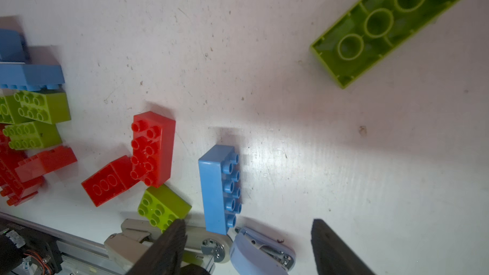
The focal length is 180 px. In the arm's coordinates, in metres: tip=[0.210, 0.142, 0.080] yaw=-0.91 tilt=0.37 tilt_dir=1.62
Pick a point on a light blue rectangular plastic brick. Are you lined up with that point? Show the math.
Light blue rectangular plastic brick: pixel (218, 189)
Spot straight below the gripper: (269, 166)
Offset right in the picture: about -0.035 m
Offset up in the picture: about -0.009 m
Picture right, in the arm's axes = (cos(yaw), sin(yaw)) = (cos(-0.91), sin(-0.91)) = (0.614, -0.790)
Picture up, in the arm's axes = (-sin(yaw), cos(yaw)) = (0.790, 0.614)
Move = offset right * picture right + offset up * picture up = -0.035 * (0.614, -0.790) + (-0.009) * (0.790, 0.614) = (-0.029, 0.022) m
Target = tip + move = (0.210, 0.142) + (-0.029, 0.022) = (0.181, 0.164) m
Length of the move = sqrt((-0.029)^2 + 0.022^2) = 0.036 m
Lined up (within 0.02 m)? 0.036 >= 0.02, so no
